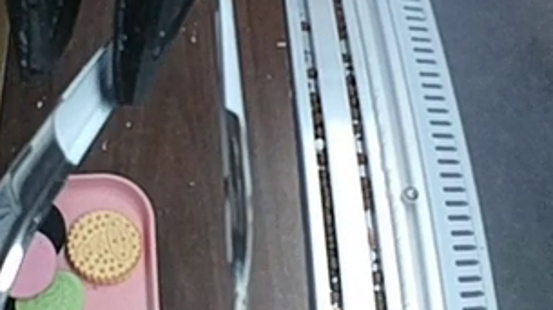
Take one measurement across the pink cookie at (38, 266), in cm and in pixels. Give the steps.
Physical size ≈ 3.8 cm
Endpoints: (26, 298), (49, 240)
Apparent size = √((49 − 26)² + (298 − 240)²) = 62 px
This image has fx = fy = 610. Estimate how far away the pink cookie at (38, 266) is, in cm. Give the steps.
Depth = focal length × physical size / apparent size = 610 × 3.8 / 62 = 37.4 cm
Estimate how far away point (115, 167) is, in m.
0.414
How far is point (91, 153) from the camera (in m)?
0.417
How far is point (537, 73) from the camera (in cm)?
47.8
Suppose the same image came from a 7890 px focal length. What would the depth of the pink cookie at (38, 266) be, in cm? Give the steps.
Depth = focal length × physical size / apparent size = 7890 × 3.8 / 62 = 483.6 cm
